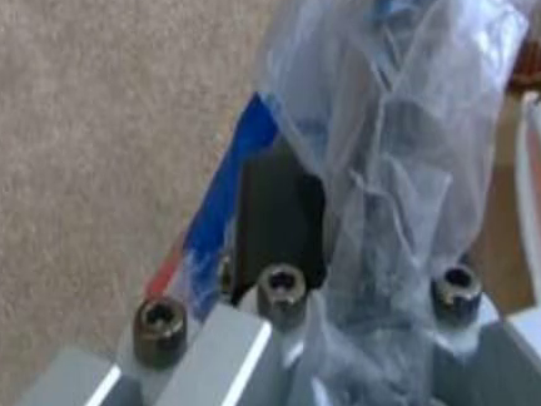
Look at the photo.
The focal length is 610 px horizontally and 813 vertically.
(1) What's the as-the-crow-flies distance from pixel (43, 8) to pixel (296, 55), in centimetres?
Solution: 45 centimetres
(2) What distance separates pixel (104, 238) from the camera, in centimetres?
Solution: 45 centimetres
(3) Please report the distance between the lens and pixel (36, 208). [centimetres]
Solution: 45 centimetres
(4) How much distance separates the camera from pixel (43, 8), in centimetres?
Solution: 51 centimetres
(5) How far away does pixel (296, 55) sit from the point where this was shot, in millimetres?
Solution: 118 millimetres
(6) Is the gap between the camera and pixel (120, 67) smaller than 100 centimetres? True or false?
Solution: True
